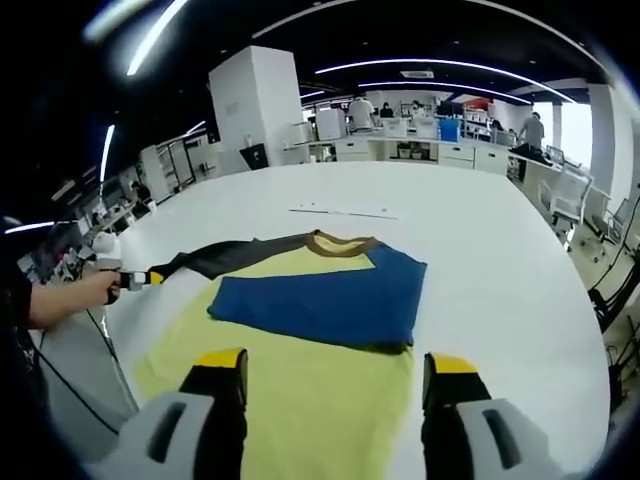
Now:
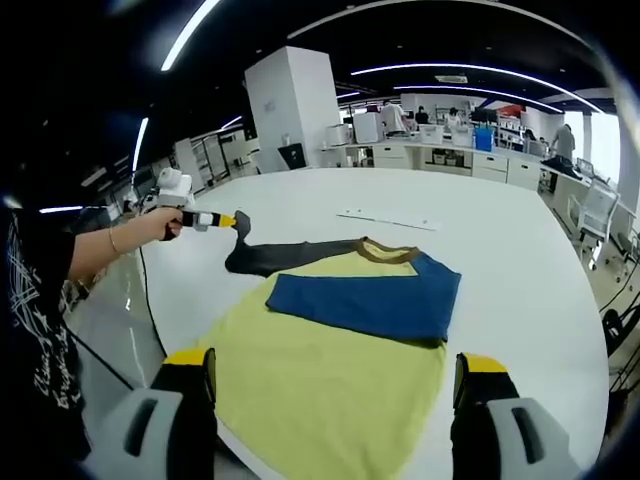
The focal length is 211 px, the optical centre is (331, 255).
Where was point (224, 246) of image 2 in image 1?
[177, 252]
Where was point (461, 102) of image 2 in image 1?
[427, 97]
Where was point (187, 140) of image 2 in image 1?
[153, 147]
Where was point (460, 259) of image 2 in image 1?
[425, 249]
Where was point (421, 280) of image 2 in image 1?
[379, 273]
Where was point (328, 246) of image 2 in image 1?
[278, 242]
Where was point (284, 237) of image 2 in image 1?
[234, 238]
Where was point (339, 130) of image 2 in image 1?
[302, 128]
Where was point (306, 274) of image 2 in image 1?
[252, 275]
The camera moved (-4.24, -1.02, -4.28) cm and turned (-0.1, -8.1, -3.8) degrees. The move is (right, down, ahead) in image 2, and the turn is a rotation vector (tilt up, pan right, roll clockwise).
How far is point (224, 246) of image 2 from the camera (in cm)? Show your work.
In image 1: (177, 252)
Lens distortion: too large to triangulate
Depth ~ 60.5 cm
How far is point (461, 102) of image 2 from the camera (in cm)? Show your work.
In image 1: (427, 97)
Lens distortion: too large to triangulate
Depth ~ 409.6 cm
